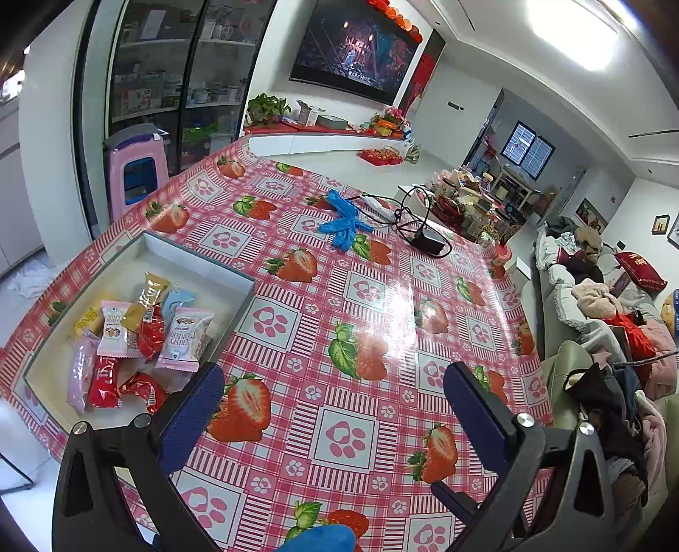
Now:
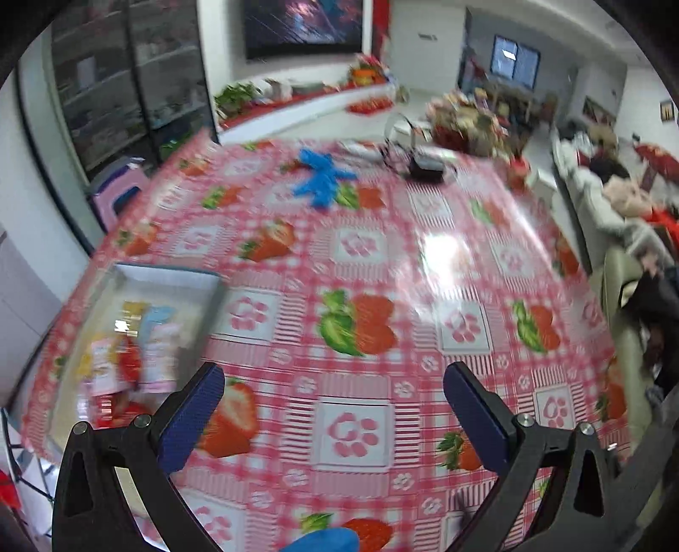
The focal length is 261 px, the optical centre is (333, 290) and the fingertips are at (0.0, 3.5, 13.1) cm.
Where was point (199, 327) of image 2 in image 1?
[227, 322]
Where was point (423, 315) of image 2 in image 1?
[408, 359]
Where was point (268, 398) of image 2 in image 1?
[279, 397]
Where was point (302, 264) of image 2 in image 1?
[320, 293]
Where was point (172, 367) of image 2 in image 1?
[198, 351]
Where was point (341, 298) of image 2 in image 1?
[347, 330]
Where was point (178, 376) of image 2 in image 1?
[200, 362]
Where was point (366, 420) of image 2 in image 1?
[357, 429]
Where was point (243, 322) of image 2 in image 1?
[265, 328]
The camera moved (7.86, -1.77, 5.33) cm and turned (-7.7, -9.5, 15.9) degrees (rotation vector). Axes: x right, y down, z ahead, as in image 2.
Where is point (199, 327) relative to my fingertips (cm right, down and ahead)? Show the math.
In image 1: (227, 322)
Lens distortion: too large to triangulate
Depth: about 25.7 cm
Right of the camera: about -14.6 cm
Down from the camera: about 4.1 cm
Offset = (right, down, depth) - fingertips = (-14.6, 4.1, 25.7) - (0.0, 3.5, 13.1) = (-14.6, 0.6, 12.6) cm
Between the fingers? no
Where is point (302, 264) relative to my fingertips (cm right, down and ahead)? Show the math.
In image 1: (320, 293)
Lens distortion: small
Corrected for the turn = (320, 293) rotated by (7.7, 9.5, -15.9) degrees = (359, 256)
Parallax in x = 359 - 302 = 57 px
Pixels from centre = 359 - 333 = 26 px
Depth = (focal length * move right - pixels from centre * move ahead) / parallax = (261 * 7.86 - 26 * 5.33) / 57 = (2051.46 - 138.58) / 57 = 1912.88 / 57 = 33.6 cm
Right of the camera = (x - centre x) * depth / focal length = (302 - 333) * 33.6 / 261 = -4.0 cm
Down from the camera = (y - centre y) * depth / focal length = (264 - 290) * 33.6 / 261 = -3.3 cm
Offset = (right, down, depth) - fingertips = (-4.0, -3.3, 33.6) - (0.0, 3.5, 13.1) = (-4.0, -6.8, 20.5) cm
Between the fingers? no
